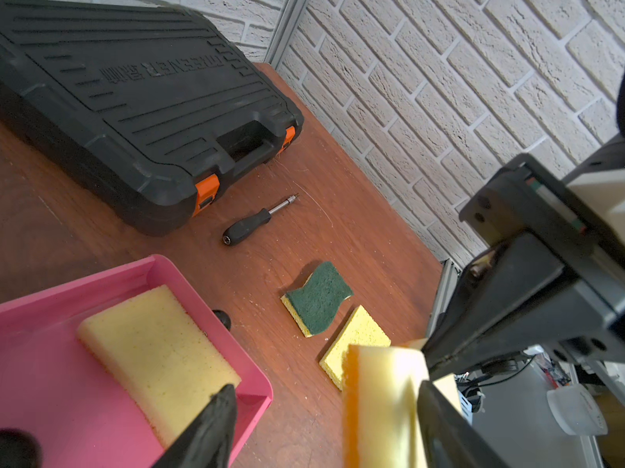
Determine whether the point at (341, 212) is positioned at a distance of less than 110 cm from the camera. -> Yes.
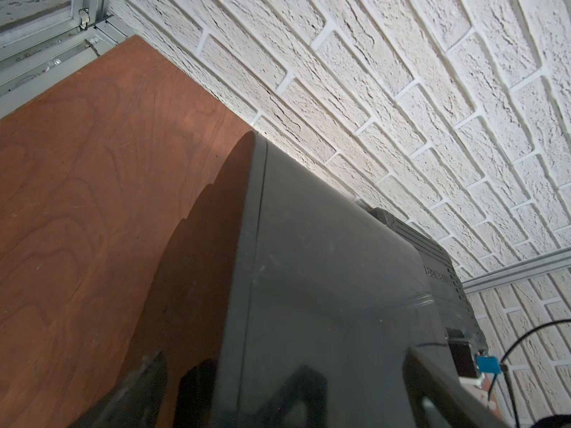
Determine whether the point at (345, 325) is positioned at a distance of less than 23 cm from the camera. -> Yes.
